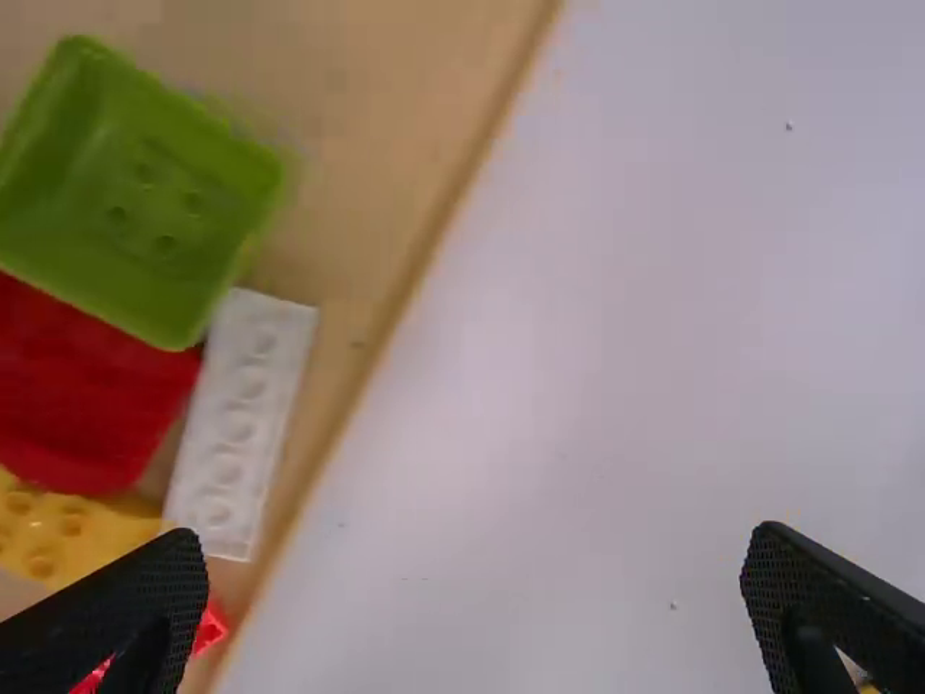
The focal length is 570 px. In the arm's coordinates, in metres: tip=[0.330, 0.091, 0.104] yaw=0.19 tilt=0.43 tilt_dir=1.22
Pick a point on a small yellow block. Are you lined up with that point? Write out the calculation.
Small yellow block: pixel (59, 538)
Where the gripper would land: (399, 408)
Error right in the picture ≈ -0.113 m
Error up in the picture ≈ -0.033 m
Picture right, in the arm's axes = (cos(yaw), sin(yaw)) = (cos(0.19), sin(0.19)) = (0.982, 0.189)
Picture up, in the arm's axes = (-sin(yaw), cos(yaw)) = (-0.189, 0.982)
Move = error right × picture right + error up × picture up = -0.113 × (0.982, 0.189) + (-0.033) × (-0.189, 0.982) = (-0.105, -0.054) m
New position = tip + move = (0.330, 0.091) + (-0.105, -0.054) = (0.225, 0.037) m
Length of the move = √((-0.105)² + (-0.054)²) = 0.118 m
Lined up (within 0.02 m)? 0.118 ≥ 0.02, so no
